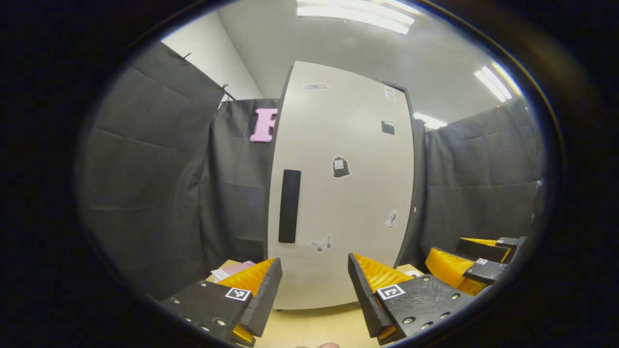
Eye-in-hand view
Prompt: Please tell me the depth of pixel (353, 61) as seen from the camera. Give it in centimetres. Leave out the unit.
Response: 153.7

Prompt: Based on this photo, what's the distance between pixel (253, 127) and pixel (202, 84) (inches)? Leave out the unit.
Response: 24.7

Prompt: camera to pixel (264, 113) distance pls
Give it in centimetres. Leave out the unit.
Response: 110.9

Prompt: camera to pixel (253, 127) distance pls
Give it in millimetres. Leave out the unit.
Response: 1092

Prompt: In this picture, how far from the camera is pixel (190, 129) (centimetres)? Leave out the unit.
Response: 79.3

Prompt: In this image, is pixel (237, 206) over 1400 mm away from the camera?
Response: no

